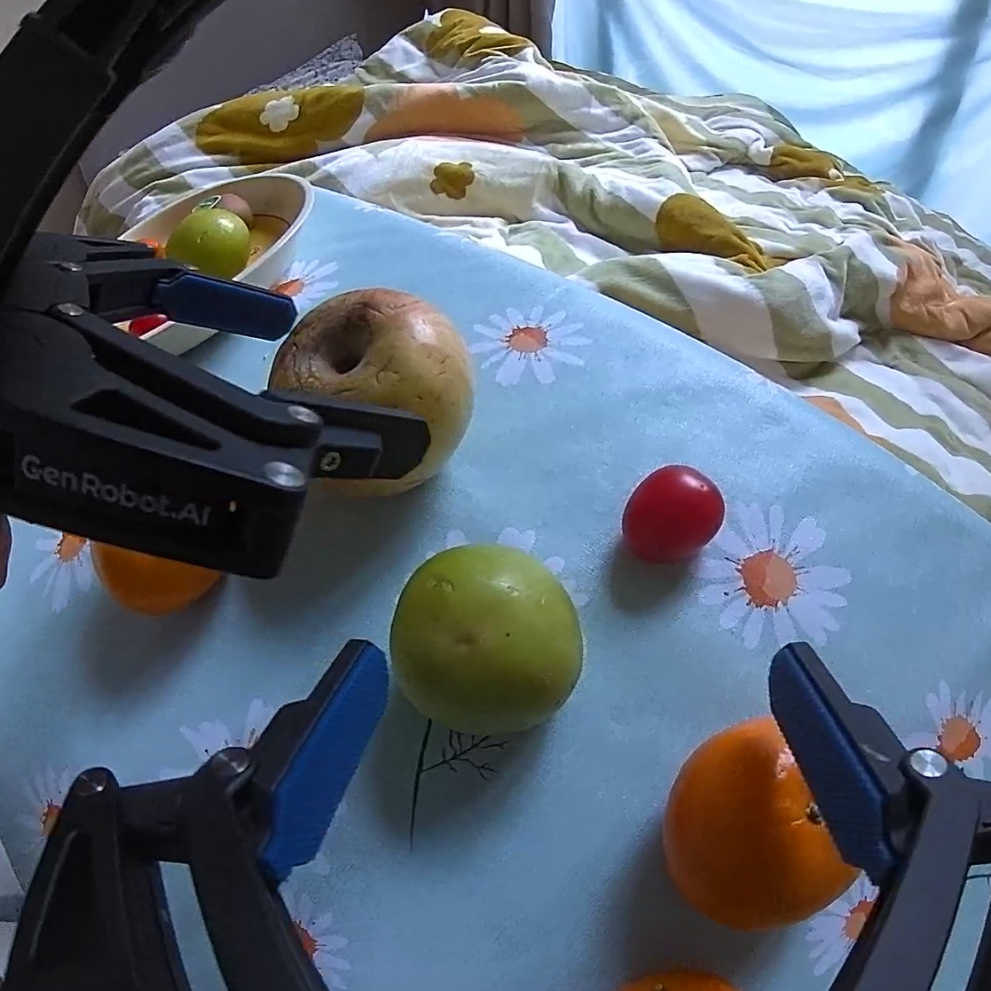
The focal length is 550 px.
Drag the small orange near (752, 858) horizontally toward the nearest side edge of the frame. Which of its sides is at the back, left or right?
left
Suppose a detector swapped the horizontal pixel positions of the green apple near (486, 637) and the red cherry tomato near (673, 513), with x growing rightward. Would the x-value it gives the red cherry tomato near (673, 513) be too small or too large?
too small
If a marble started at the red cherry tomato near (673, 513) and rolled straight toward the left edge of the photo, would it cross the photo's centre line?
yes
Hauling the small orange near (752, 858) over to the green apple, which side of the small orange near (752, 858) is the leading side, left or right?
left
If this photo were flipped upside down, would the small orange near (752, 858) appear above the green apple?
yes
